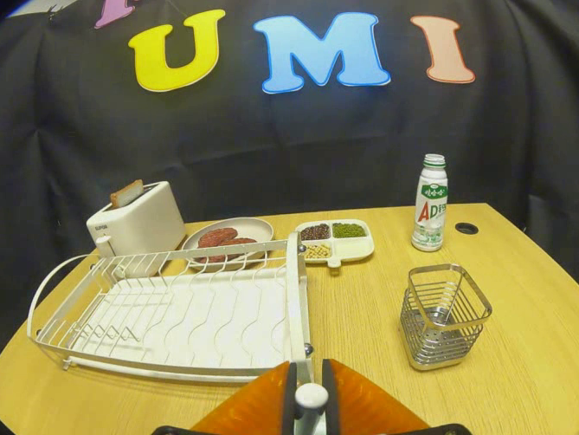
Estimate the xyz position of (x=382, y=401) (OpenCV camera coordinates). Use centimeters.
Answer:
(3.5, 8.0, 8.3)

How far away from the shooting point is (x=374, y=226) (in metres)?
0.619

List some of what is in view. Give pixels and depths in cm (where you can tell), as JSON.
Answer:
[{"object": "metal wire basket", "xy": [444, 314]}, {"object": "white toaster", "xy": [137, 219], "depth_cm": 48.0}, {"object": "white wire dish rack", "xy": [183, 319]}, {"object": "small bottle", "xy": [430, 202], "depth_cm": 44.4}, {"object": "white spoon", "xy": [311, 401], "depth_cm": 8.8}, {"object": "wooden table", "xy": [546, 361]}]

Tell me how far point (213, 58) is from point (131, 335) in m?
0.755

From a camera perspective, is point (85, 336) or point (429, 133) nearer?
point (85, 336)

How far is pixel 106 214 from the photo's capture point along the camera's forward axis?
0.475 m

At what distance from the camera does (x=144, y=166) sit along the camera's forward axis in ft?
2.480

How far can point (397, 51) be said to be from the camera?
608 millimetres

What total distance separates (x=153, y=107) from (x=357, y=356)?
2.720 feet

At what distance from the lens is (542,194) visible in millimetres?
609

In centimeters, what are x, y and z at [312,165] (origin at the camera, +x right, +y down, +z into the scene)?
(5.9, -16.2, 76.0)

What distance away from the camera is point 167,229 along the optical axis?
0.578 meters

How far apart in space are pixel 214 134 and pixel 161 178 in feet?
0.703

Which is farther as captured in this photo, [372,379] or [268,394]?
[372,379]

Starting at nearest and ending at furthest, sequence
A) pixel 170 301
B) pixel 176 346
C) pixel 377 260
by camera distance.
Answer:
pixel 176 346 < pixel 170 301 < pixel 377 260

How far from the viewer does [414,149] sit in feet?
2.377

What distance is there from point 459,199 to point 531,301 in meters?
0.546

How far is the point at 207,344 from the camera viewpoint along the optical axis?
1.067ft
